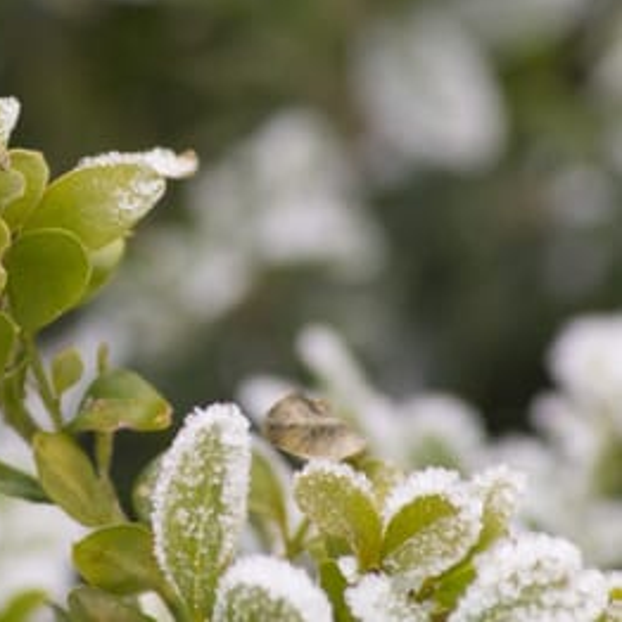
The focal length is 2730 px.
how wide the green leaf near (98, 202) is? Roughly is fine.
Approximately 8 mm
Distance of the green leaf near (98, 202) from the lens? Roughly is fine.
Approximately 293 mm
